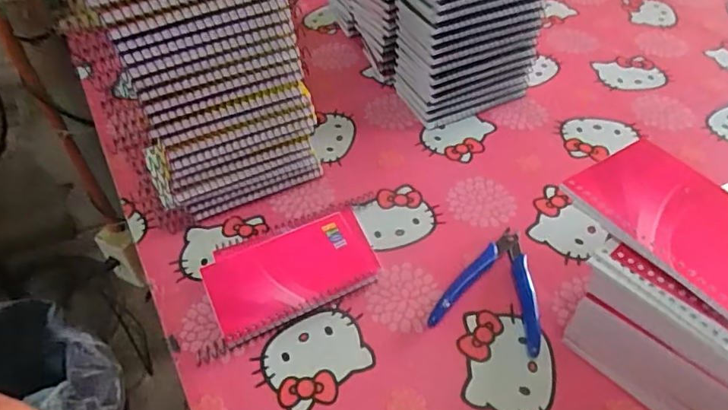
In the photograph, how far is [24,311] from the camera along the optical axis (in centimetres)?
105.5

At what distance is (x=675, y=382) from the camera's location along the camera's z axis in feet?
1.133

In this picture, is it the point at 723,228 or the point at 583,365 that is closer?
the point at 723,228

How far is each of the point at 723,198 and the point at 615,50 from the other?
0.420 m

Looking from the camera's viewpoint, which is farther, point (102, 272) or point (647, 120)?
point (102, 272)

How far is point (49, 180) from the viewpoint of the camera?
58.25 inches

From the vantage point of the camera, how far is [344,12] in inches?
29.38

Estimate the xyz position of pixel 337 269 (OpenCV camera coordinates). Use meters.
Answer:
(-0.022, 0.055, 0.463)

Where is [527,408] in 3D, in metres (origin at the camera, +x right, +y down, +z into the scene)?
(0.116, 0.143, 0.380)

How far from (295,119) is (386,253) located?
0.474 ft

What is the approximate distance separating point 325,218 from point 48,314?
807 millimetres

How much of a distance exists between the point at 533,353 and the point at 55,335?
0.958 m

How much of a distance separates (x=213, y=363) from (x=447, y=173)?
281 mm

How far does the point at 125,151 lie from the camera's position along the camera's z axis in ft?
1.483

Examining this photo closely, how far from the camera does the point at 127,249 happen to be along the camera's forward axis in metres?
1.050

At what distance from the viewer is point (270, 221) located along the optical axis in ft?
1.692

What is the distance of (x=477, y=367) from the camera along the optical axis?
0.406 m

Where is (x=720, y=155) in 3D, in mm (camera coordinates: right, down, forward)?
(367, -51, 541)

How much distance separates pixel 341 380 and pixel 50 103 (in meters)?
0.720

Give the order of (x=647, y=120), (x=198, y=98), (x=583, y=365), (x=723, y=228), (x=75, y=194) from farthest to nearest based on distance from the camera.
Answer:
1. (x=75, y=194)
2. (x=647, y=120)
3. (x=198, y=98)
4. (x=583, y=365)
5. (x=723, y=228)

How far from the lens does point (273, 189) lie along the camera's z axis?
540 mm

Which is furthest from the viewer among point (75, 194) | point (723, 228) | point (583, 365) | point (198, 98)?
point (75, 194)

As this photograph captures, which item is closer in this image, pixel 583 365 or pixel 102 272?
pixel 583 365
